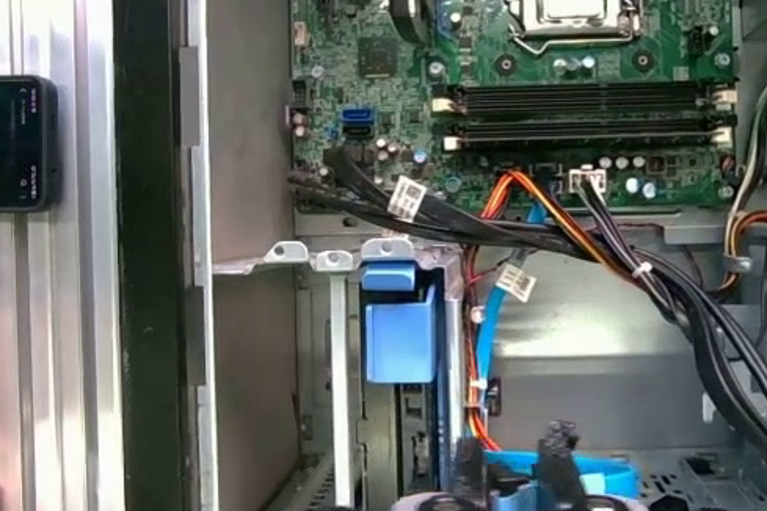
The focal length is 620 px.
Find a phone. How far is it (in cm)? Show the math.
Location: (16, 181)
Endpoints: (16, 76), (16, 212)
Size in pixels = 212 - 76 = 136 px
Real size: about 8.0 cm
Distance = focal length * real size / size in pixels = 620 * 8.0 / 136 = 36.5 cm
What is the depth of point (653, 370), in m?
0.361
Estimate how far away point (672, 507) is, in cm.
30.9
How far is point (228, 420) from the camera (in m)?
0.258
